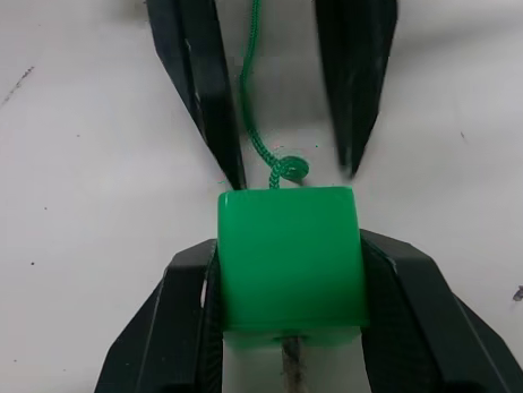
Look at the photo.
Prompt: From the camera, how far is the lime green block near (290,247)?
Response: 8.3 centimeters.

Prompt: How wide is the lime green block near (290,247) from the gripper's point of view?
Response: 2.6 centimeters.

